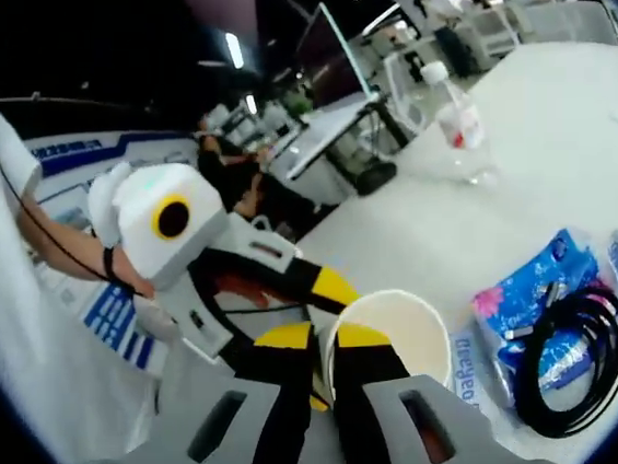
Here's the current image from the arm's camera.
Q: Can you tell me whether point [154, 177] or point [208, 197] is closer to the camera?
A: point [154, 177]
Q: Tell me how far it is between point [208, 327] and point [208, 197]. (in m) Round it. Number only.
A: 0.08
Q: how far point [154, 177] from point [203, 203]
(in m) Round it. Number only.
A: 0.04
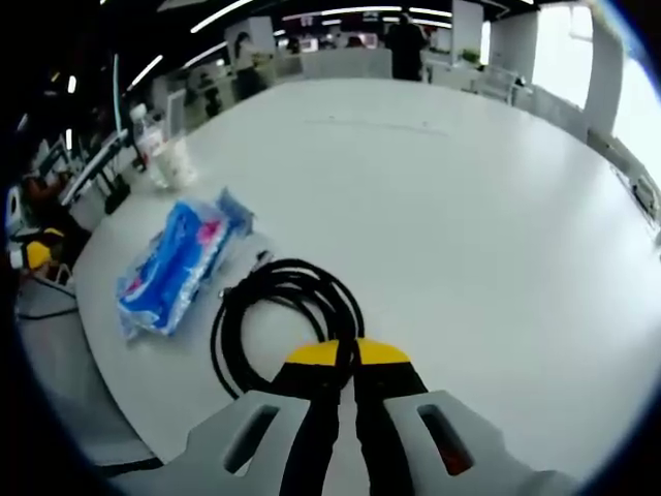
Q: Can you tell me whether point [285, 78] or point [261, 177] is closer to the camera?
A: point [261, 177]
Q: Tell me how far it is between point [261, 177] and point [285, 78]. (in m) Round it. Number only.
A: 2.83
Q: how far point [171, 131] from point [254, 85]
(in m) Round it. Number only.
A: 2.41
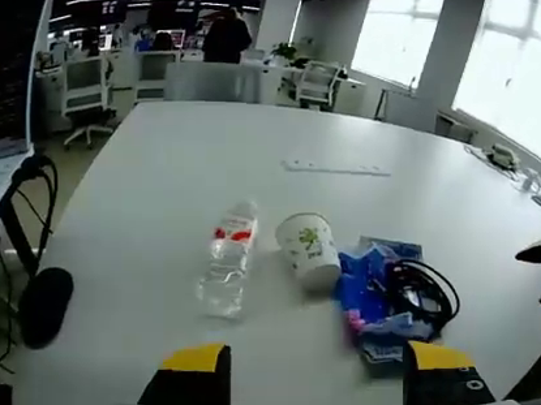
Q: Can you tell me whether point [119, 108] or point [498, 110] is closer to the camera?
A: point [498, 110]
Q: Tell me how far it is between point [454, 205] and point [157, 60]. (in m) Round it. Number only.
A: 2.64
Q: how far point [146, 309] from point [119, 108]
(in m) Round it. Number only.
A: 3.73
